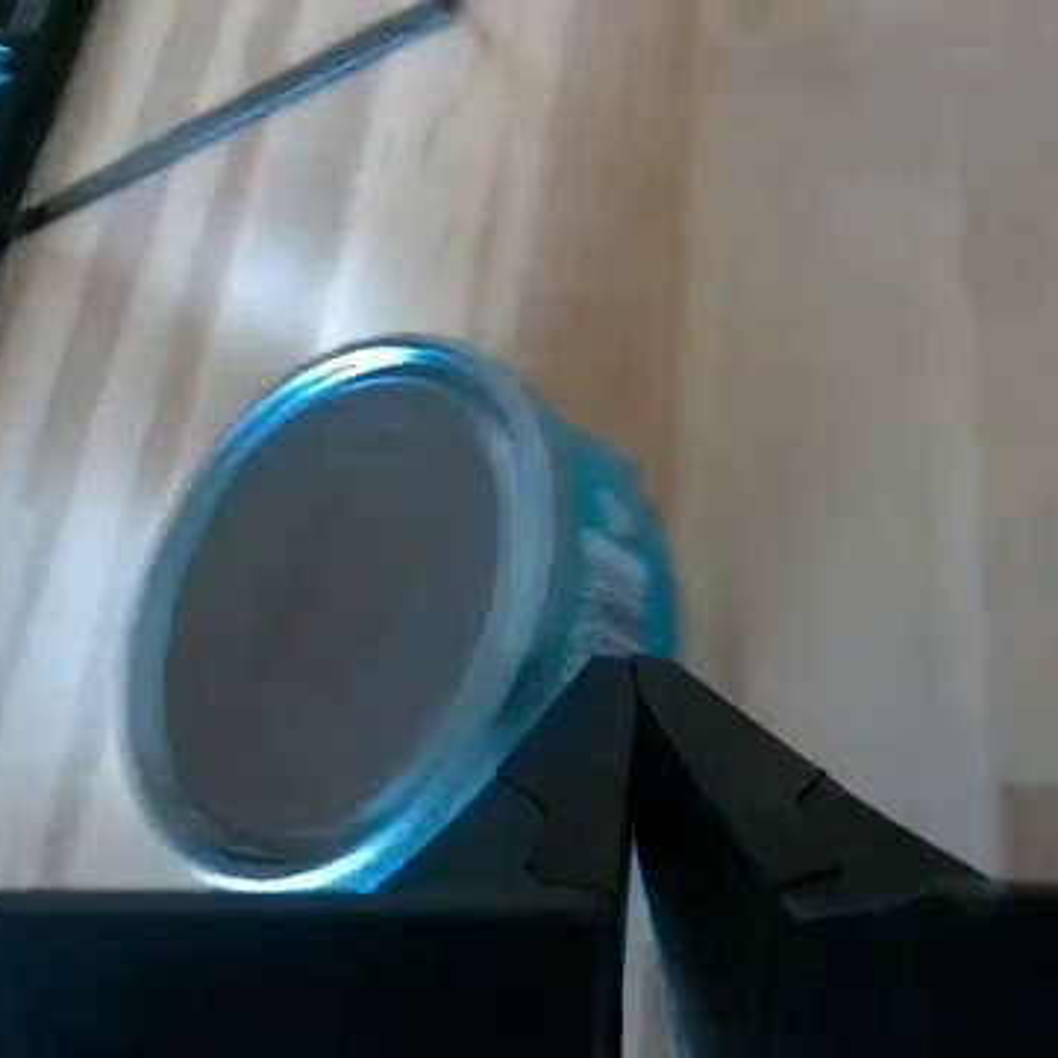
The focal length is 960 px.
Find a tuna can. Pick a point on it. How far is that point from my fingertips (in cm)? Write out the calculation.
Where the fingertips would meet: at (638, 704), depth ≈ 11.0 cm
Tuna can: at (409, 556), depth ≈ 12.8 cm
Forward = object depth - fingertip depth = 12.8 - 11.0 = 1.8 cm
Right of the fingertips ≈ -2.9 cm
Down from the fingertips ≈ -1.6 cm
Total distance = √(forward² + right² + down²) = √(1.8² + (-2.9)² + (-1.6)²) = 3.8 cm
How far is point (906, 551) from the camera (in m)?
0.125
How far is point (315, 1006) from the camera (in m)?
0.036
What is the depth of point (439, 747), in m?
0.111
